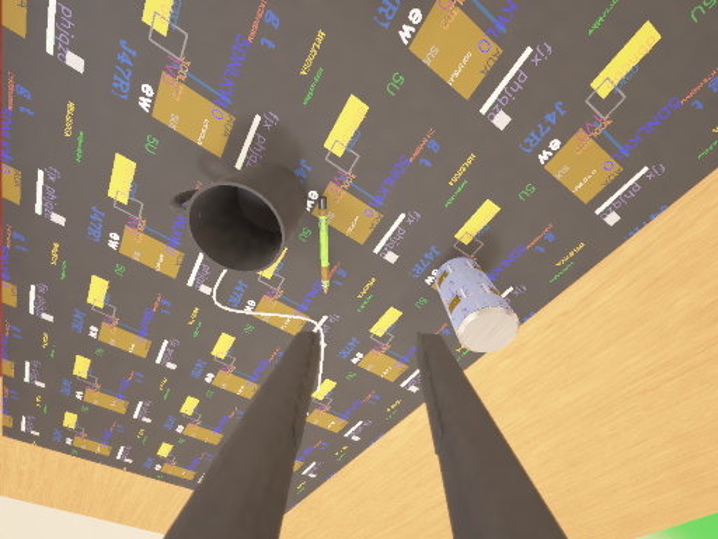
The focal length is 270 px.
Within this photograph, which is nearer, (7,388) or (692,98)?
(692,98)

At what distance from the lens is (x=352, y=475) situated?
7.717 feet

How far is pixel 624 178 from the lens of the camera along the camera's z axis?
0.333 m

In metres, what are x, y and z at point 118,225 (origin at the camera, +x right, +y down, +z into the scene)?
(-0.330, -0.061, 0.376)

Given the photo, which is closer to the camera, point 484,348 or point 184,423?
point 484,348

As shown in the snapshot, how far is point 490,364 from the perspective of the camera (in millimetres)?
1662

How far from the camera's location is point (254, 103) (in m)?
0.302

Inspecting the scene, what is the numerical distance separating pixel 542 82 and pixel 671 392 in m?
2.526

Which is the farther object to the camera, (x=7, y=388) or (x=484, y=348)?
(x=7, y=388)

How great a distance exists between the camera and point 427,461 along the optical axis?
221.7 centimetres

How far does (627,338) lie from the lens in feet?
5.060

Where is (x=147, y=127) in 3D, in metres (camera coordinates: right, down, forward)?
(-0.243, -0.164, 0.316)

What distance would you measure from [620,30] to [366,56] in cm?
24.7

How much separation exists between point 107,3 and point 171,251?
0.267 metres

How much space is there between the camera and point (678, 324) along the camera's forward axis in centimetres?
148.6

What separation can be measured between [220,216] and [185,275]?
0.165 m

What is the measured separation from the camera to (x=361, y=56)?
11.02 inches
